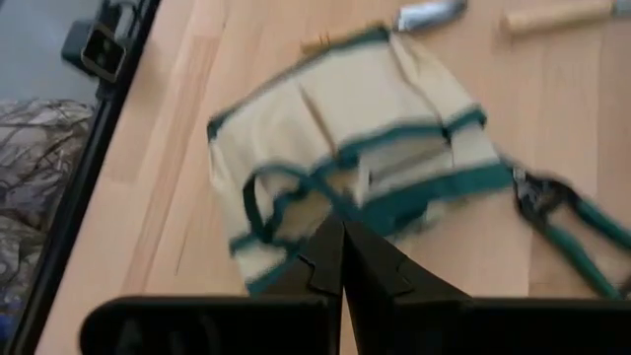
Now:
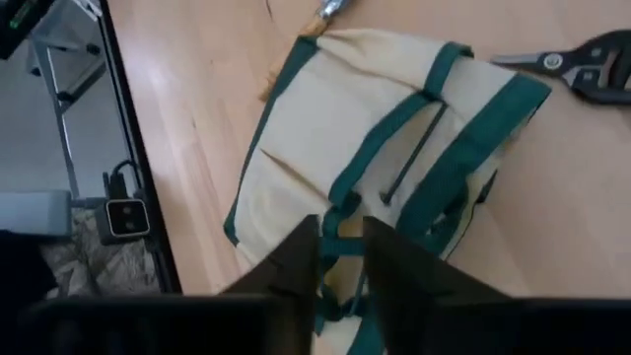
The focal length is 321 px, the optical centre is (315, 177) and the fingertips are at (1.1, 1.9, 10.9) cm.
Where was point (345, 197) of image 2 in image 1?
[350, 157]
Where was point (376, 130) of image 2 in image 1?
[397, 128]
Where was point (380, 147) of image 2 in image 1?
[394, 140]
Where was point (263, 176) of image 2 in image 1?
[285, 102]
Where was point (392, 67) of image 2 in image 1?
[432, 95]
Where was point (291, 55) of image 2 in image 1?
[366, 34]
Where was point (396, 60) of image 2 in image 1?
[438, 92]
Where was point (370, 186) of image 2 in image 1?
[367, 161]
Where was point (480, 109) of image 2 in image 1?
[467, 165]
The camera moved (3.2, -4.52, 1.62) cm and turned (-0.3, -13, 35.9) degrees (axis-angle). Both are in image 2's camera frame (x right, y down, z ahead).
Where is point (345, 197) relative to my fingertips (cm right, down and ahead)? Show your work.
In image 1: (350, 157)
Lens distortion: small
Without the rotation = (350, 157) rotated by (0.3, 13, -35.9) degrees = (402, 114)
Disparity in y = 114 − 197 = -83 px
Pixels from centre = 114 − 177 = -63 px
Depth = (focal length × move down − pixels from centre × move ahead) / disparity = (321 × (-4.52) − (-63) × 1.62) / (-83) = (-1450.92 − (-102.06)) / (-83) = -1348.86 / (-83) = 16.3 cm
Right of the camera = (x − centre x) × depth / focal length = (345 − 315) × 16.3 / 321 = 1.5 cm
Down from the camera = (y − centre y) × depth / focal length = (197 − 177) × 16.3 / 321 = 1.0 cm
Offset = (right, down, depth) − fingertips = (1.5, 1.0, 16.3) − (1.1, 1.9, 10.9) = (0.4, -0.9, 5.4) cm
Would the fingertips close on that exact spot? no
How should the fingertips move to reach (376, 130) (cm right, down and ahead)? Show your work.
In image 1: (397, 128)
Lens distortion: small
Without the rotation = (397, 128) rotated by (0.3, 13, -35.9) degrees = (426, 58)
Disparity in y = 58 − 130 = -72 px
Pixels from centre = 58 − 177 = -119 px
Depth = (focal length × move down − pixels from centre × move ahead) / disparity = (321 × (-4.52) − (-119) × 1.62) / (-72) = (-1450.92 − (-192.78)) / (-72) = -1258.14 / (-72) = 17.5 cm
Right of the camera = (x − centre x) × depth / focal length = (376 − 315) × 17.5 / 321 = 3.3 cm
Down from the camera = (y − centre y) × depth / focal length = (130 − 177) × 17.5 / 321 = -2.6 cm
Offset = (right, down, depth) − fingertips = (3.3, -2.6, 17.5) − (1.1, 1.9, 10.9) = (2.2, -4.5, 6.6) cm
Would the fingertips close on that exact spot? no
